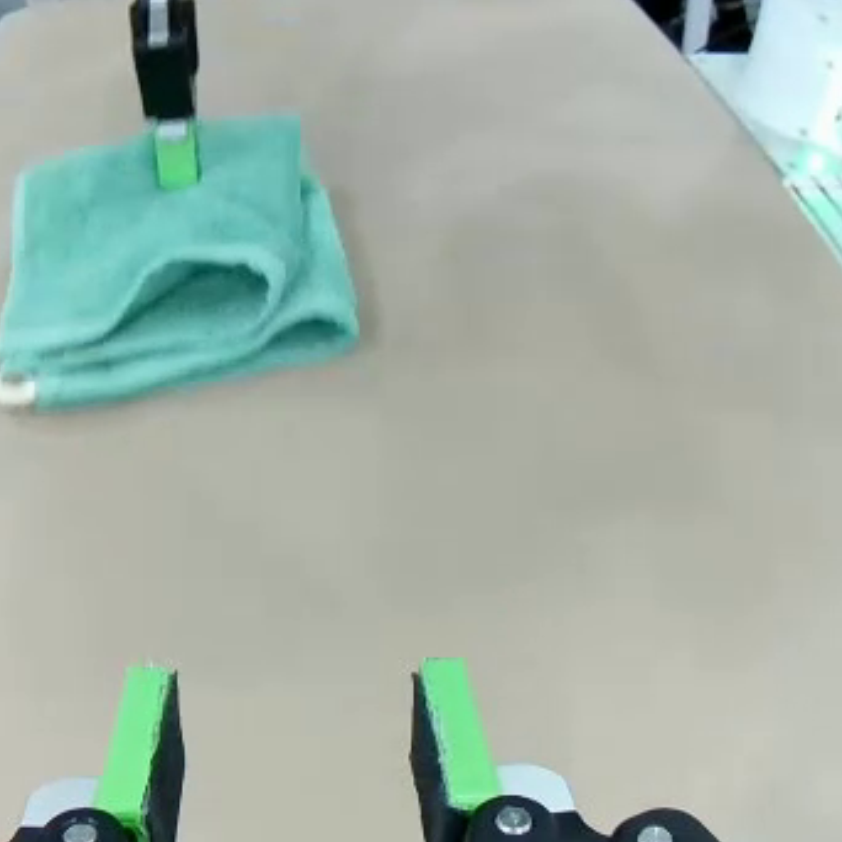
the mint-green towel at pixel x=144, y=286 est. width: 18.1 cm
